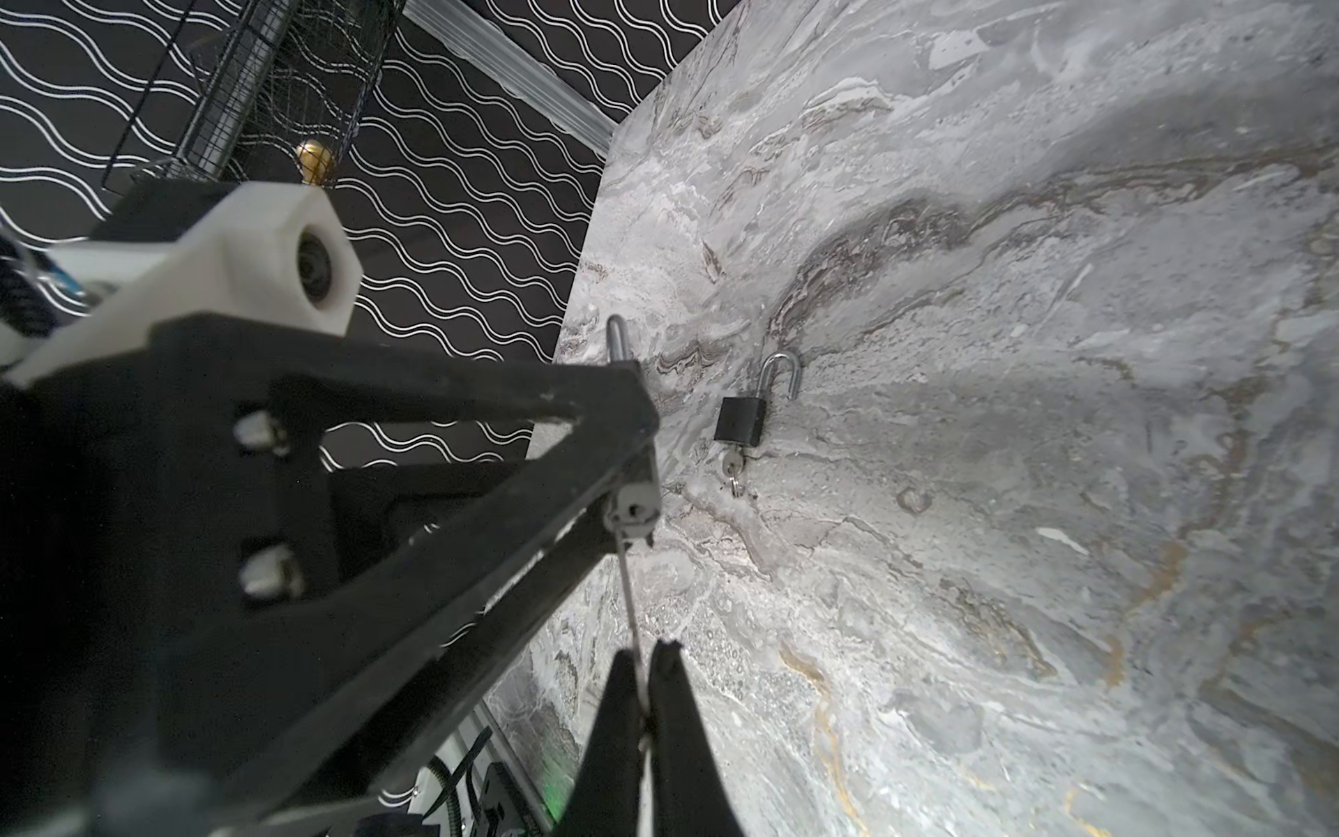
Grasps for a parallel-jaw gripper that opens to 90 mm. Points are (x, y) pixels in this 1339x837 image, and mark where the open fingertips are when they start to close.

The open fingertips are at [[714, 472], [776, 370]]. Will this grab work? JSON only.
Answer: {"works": true}

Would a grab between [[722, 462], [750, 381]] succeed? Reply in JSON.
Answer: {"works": true}

